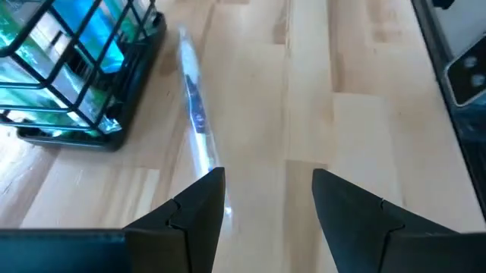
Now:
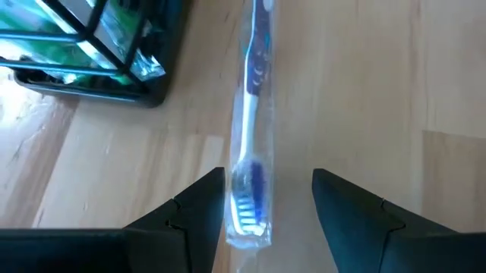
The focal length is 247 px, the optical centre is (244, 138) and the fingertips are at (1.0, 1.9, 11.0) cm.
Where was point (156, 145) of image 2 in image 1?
[113, 177]
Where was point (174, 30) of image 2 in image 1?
[130, 102]
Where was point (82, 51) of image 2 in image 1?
[68, 116]
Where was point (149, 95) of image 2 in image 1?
[110, 143]
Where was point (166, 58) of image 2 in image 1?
[123, 120]
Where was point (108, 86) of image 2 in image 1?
[83, 138]
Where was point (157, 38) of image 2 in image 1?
[119, 108]
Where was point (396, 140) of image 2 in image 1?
[269, 167]
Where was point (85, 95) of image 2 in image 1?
[66, 144]
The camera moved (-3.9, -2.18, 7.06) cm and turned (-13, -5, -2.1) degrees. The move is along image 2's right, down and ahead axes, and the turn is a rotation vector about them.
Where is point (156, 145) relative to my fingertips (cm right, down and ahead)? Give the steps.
Same point in image 1: (113, 177)
Lens distortion: small
With the camera's turn undone = (113, 177) rotated by (13, 5, 2.1) degrees = (140, 116)
Disparity in y = 116 - 145 = -29 px
Pixels from centre = 116 - 138 = -22 px
Depth = (focal length · move down - pixels from centre · move ahead) / disparity = (247 · (-2.18) - (-22) · 7.06) / (-29) = (-538.46 - (-155.32)) / (-29) = -383.14 / (-29) = 13.2 cm
Right of the camera = (x - centre x) · depth / focal length = (156 - 244) · 13.2 / 247 = -4.7 cm
Down from the camera = (y - centre y) · depth / focal length = (145 - 138) · 13.2 / 247 = 0.4 cm
Offset = (right, down, depth) - fingertips = (-4.7, 0.4, 13.2) - (1.0, 1.9, 11.0) = (-5.7, -1.5, 2.2) cm
Is that point where the fingertips would close? no
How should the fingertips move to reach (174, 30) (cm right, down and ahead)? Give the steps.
Same point in image 1: (130, 102)
Lens distortion: small, but the parallax is too slight for a reliable depth
Depth ≈ 13.9 cm
Right of the camera = (x - centre x) · depth / focal length = (174 - 244) · 13.9 / 247 = -3.9 cm
Down from the camera = (y - centre y) · depth / focal length = (30 - 138) · 13.9 / 247 = -6.1 cm
Offset = (right, down, depth) - fingertips = (-3.9, -6.1, 13.9) - (1.0, 1.9, 11.0) = (-4.9, -8.0, 2.9) cm
Is that point where the fingertips would close? no
